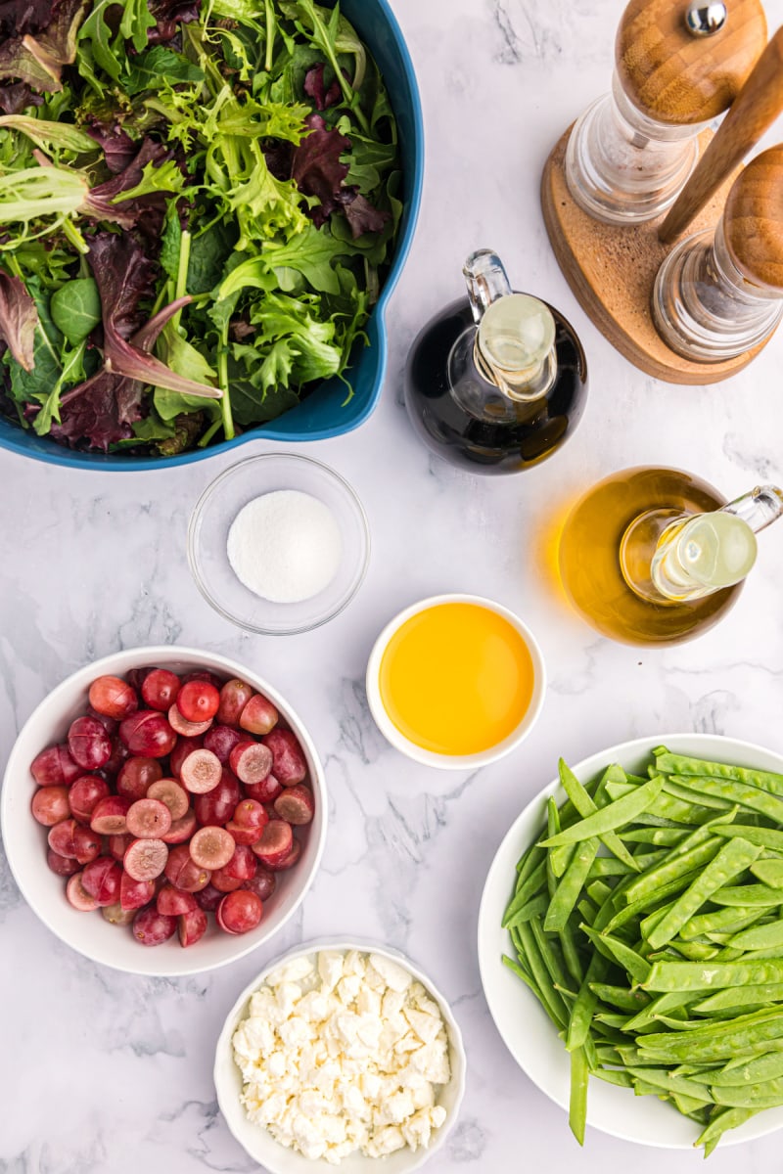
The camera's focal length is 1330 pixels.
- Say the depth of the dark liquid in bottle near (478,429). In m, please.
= 0.538
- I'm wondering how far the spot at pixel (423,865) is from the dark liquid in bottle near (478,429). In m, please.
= 0.209
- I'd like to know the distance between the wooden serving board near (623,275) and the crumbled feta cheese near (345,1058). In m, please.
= 0.372
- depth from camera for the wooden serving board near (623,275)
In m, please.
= 0.596
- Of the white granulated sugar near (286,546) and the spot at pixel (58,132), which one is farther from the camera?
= white granulated sugar near (286,546)
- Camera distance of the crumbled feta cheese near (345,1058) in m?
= 0.593
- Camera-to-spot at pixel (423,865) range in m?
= 0.616
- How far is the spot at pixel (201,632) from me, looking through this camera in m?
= 0.610
